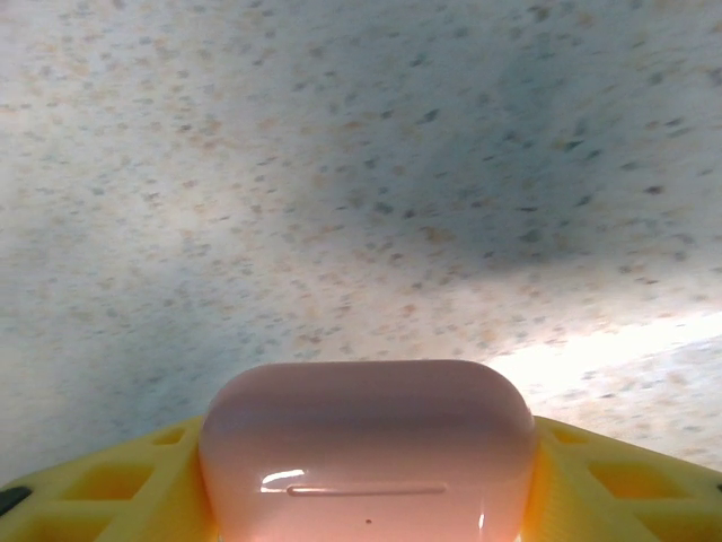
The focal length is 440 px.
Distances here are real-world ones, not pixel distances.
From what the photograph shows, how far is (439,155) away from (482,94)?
17 mm

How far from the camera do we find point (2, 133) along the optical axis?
18.3 centimetres

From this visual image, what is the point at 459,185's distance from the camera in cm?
11.3

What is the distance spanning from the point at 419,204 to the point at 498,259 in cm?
2.6

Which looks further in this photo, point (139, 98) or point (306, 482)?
point (139, 98)

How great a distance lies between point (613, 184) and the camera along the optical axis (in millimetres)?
98

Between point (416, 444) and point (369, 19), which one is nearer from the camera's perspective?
point (416, 444)

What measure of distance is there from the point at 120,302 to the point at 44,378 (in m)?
0.12

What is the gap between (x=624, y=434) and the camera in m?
0.12

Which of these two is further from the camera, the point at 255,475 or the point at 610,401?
the point at 610,401

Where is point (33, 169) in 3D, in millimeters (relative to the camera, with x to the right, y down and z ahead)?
(-139, -45, 185)

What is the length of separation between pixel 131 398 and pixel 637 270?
0.791 feet

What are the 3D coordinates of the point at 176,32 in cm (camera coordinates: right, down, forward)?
(-5.4, -7.1, 12.8)

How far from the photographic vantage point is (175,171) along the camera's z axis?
0.15 meters

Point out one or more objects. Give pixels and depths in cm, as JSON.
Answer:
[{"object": "charging case", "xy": [367, 452], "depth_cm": 6.9}]

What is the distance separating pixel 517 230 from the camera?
0.11 m

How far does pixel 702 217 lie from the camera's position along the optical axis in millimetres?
94

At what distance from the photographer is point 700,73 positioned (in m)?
0.08
